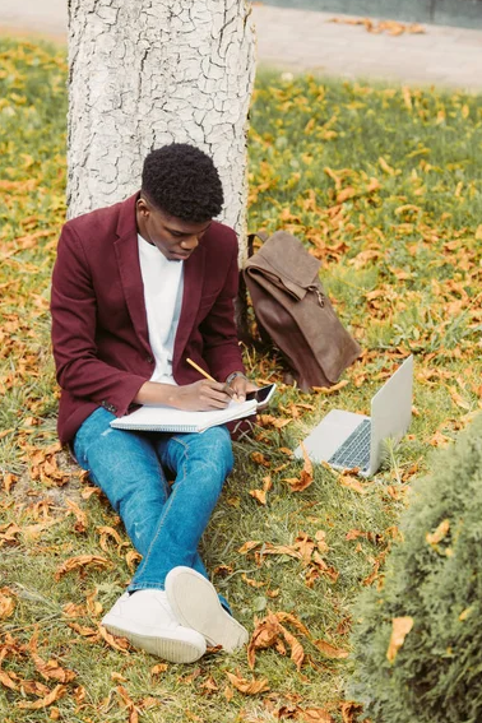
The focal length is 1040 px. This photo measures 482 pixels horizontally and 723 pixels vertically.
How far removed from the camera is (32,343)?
4.69 meters

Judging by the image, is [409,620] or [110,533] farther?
[110,533]

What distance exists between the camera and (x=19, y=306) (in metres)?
4.97

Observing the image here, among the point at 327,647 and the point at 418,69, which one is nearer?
the point at 327,647

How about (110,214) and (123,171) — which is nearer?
(110,214)

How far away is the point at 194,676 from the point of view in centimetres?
301

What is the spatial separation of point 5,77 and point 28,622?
18.8ft

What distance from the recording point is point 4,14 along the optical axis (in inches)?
405

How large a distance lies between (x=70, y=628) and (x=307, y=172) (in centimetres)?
377

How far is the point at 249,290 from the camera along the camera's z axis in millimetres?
4377

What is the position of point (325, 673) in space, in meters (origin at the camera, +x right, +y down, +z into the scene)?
(0.24, 0.90, 3.02)

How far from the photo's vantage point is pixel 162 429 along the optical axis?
11.4 ft

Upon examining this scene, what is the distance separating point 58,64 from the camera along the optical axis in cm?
840

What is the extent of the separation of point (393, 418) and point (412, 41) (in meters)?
6.62

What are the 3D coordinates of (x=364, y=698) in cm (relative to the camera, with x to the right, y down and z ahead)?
(31, 84, 260)

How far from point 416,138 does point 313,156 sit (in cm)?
73

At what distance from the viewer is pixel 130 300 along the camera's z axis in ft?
11.9

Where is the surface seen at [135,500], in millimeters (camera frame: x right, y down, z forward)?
(-336, 443, 3334)

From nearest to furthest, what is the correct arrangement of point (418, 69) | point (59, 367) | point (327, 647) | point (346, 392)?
1. point (327, 647)
2. point (59, 367)
3. point (346, 392)
4. point (418, 69)

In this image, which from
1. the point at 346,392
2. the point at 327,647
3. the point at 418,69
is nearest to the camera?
the point at 327,647

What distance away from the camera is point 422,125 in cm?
710

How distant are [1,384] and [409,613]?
98.9 inches

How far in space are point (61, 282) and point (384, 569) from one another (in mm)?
1455
